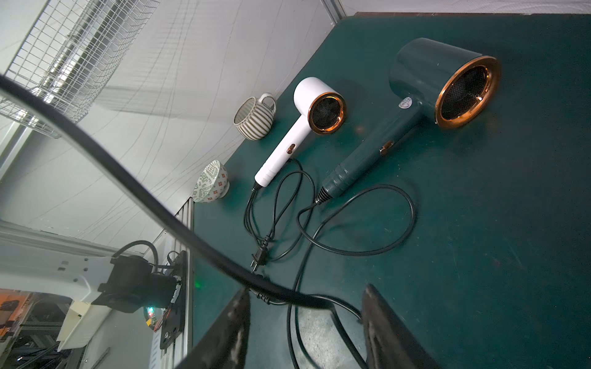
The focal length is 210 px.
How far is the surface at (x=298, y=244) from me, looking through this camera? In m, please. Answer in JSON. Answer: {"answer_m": 0.342}
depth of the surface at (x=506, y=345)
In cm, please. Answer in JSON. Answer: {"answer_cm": 16.5}
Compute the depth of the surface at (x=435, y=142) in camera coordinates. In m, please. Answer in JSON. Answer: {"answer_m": 0.275}
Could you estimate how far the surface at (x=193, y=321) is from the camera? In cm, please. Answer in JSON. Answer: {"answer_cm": 42.9}
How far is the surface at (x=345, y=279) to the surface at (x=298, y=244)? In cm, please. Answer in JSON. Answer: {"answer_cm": 9.9}
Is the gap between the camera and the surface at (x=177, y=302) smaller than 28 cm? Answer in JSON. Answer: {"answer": false}
